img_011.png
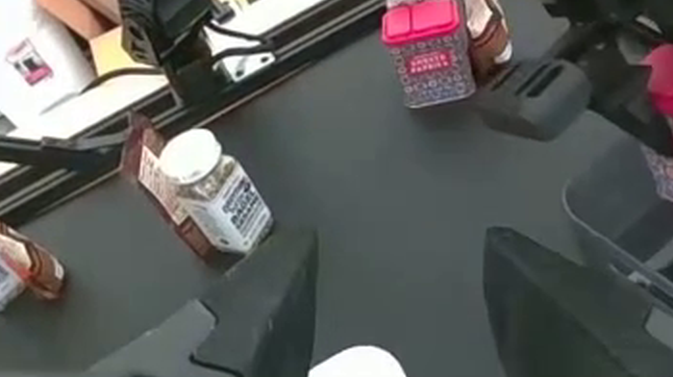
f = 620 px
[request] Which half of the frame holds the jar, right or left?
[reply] Left
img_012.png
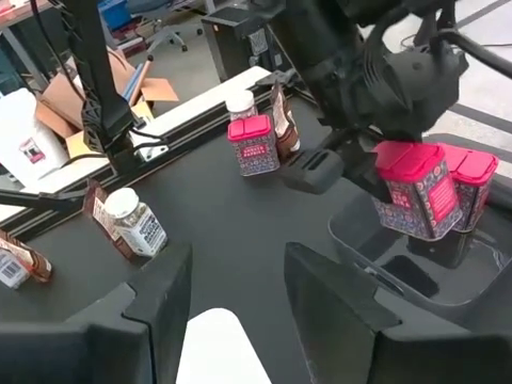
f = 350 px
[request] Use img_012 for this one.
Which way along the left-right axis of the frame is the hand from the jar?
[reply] Right
